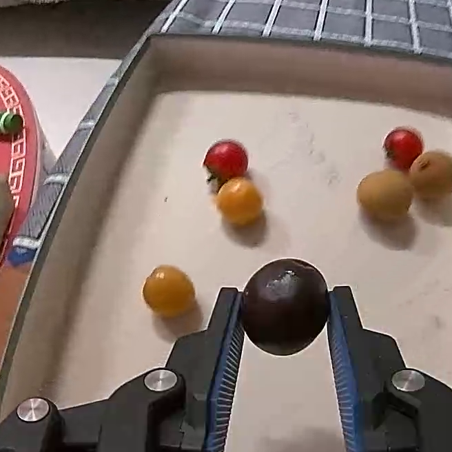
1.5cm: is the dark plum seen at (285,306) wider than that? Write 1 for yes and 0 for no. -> 1
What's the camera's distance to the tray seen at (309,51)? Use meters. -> Approximately 0.251m
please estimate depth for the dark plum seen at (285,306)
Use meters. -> Approximately 0.105m
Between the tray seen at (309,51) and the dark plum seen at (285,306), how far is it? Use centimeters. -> Approximately 18.6cm
